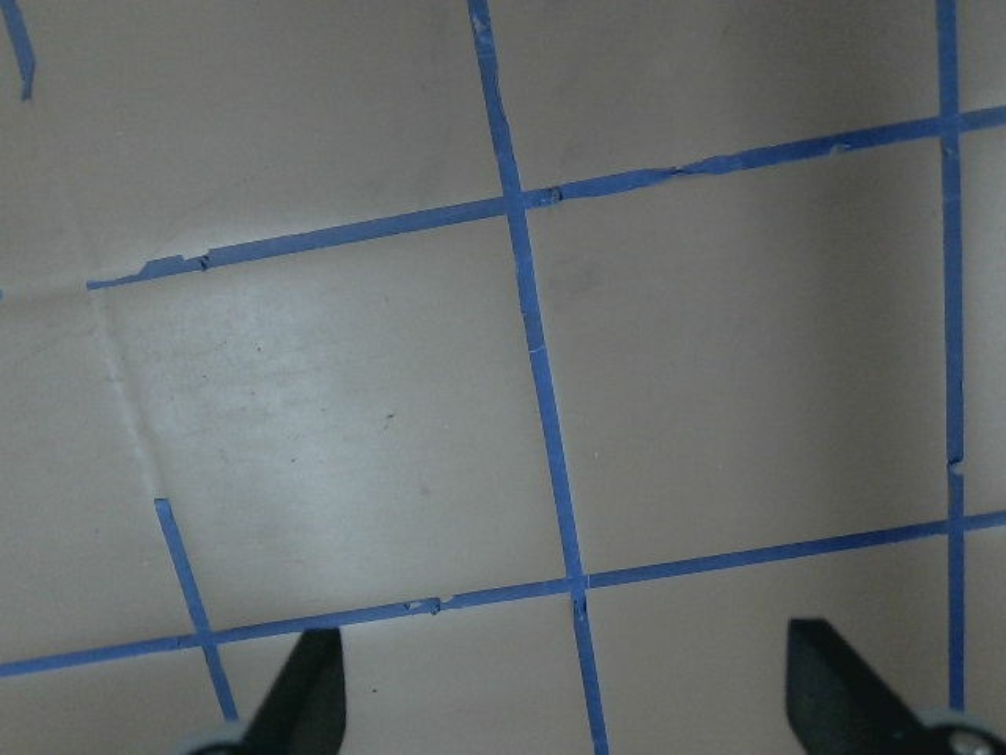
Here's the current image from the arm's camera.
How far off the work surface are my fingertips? about 27.7 centimeters
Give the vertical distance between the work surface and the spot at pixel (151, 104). about 0.0 centimeters
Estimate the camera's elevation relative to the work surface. about 41.5 centimeters
